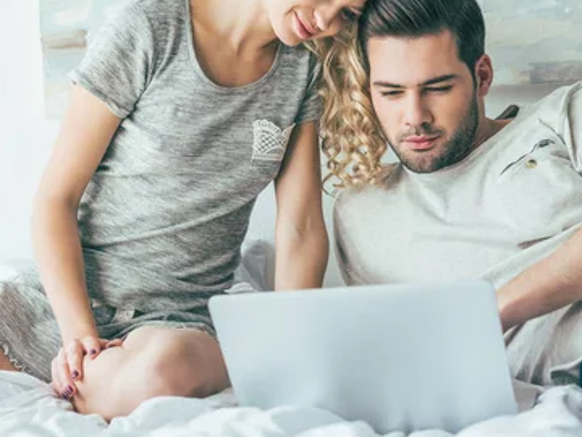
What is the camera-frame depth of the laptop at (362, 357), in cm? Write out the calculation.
Edges: (225, 365), (505, 351)
Real span parallel to the image plane ≈ 30.3 cm
Apparent span = sqrt((505 - 225)^2 + (365 - 351)^2) = 280 px
Focal length ≈ 1080 px
Distance from the camera = focal length * real span / apparent span = 1080 * 30.3 / 280 = 116.9 cm
